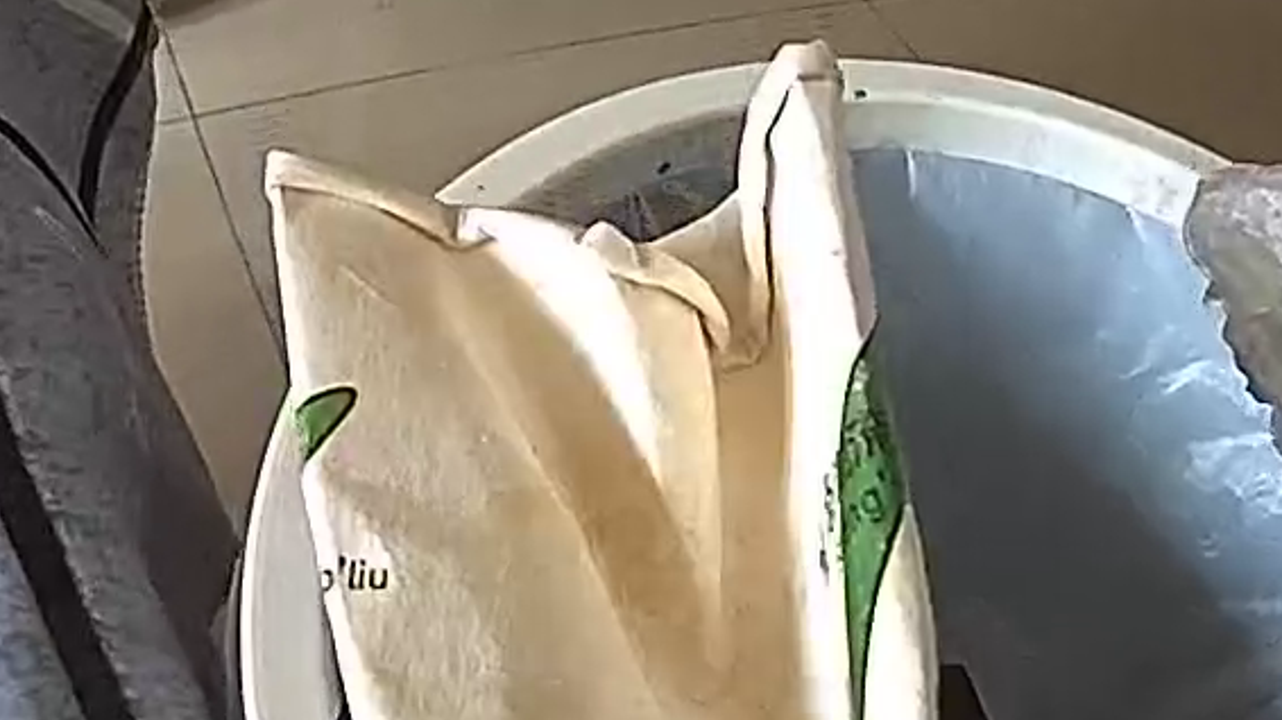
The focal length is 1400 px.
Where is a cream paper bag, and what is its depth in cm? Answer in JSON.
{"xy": [605, 478], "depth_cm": 10.9}
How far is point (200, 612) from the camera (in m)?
0.193
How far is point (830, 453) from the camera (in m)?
0.105
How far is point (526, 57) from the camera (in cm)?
107.4
